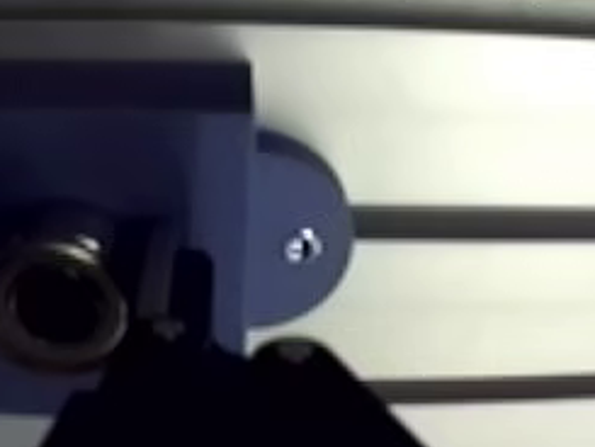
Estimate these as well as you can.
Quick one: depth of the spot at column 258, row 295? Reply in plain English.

Looks like 20.2 cm.

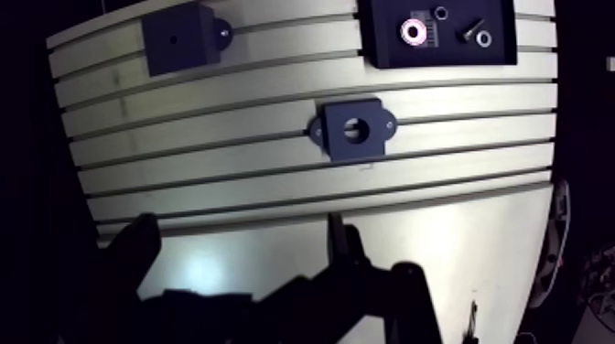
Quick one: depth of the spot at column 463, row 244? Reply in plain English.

Looks like 53.3 cm.

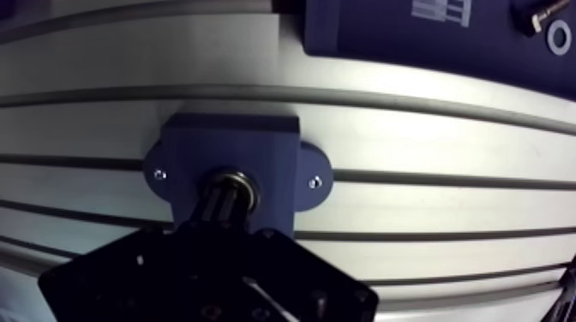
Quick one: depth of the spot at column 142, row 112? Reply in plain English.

Looks like 18.7 cm.

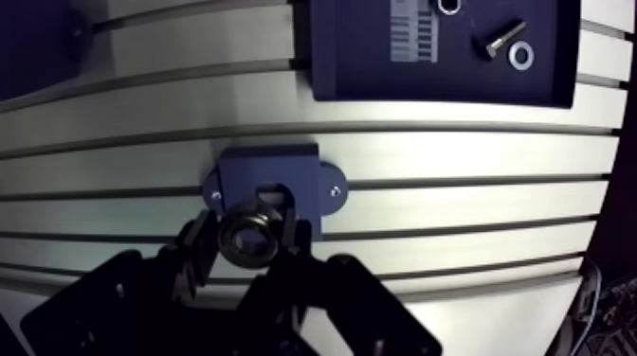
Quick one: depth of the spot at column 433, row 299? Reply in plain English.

Looks like 34.7 cm.

